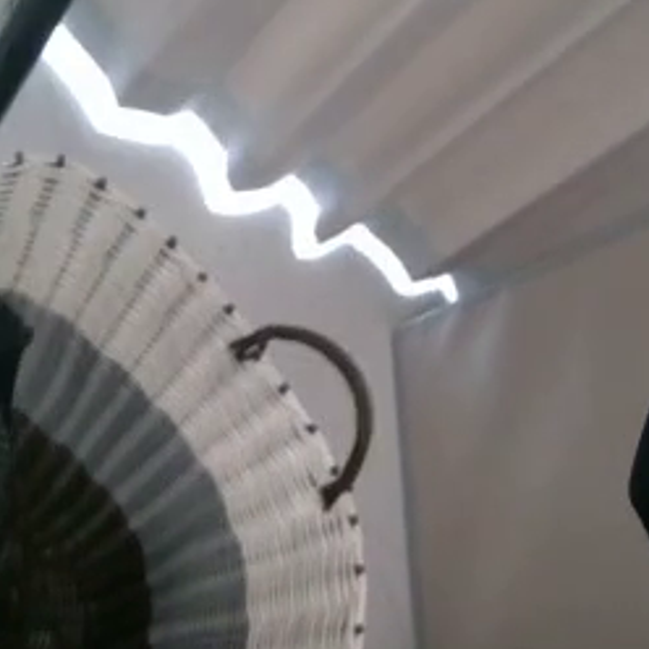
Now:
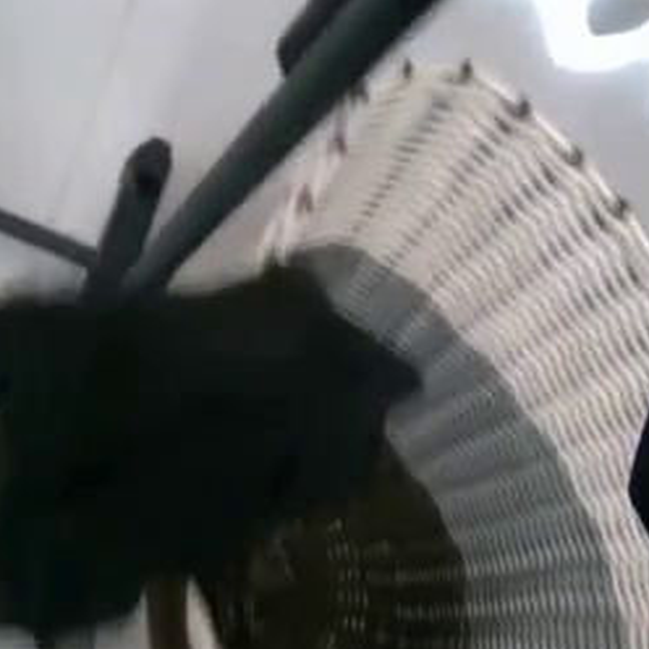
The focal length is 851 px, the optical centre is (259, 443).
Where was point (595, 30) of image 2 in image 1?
[235, 186]
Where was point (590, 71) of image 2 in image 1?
[237, 216]
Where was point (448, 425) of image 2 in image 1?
[110, 430]
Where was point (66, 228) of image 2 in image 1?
out of view
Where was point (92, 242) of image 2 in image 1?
out of view
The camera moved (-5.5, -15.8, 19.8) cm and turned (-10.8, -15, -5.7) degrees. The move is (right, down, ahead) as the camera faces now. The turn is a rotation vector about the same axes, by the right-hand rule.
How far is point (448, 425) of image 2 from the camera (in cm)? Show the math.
Same point in image 1: (110, 430)
Lens distortion: small
With the camera's turn undone = (110, 430) rotated by (10.8, 15, 5.7) degrees = (344, 264)
Disparity in y = 264 - 425 = -161 px
Pixels from centre = 264 - 443 = -179 px
Depth = (focal length * move down - pixels from centre * move ahead) / disparity = (851 * (-15.8) - (-179) * 19.8) / (-161) = (-13445.8 - (-3544.2)) / (-161) = -9901.6 / (-161) = 61.5 cm
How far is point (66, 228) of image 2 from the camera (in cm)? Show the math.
Same point in image 1: out of view, so can't triangulate
Depth ≈ 77.1 cm
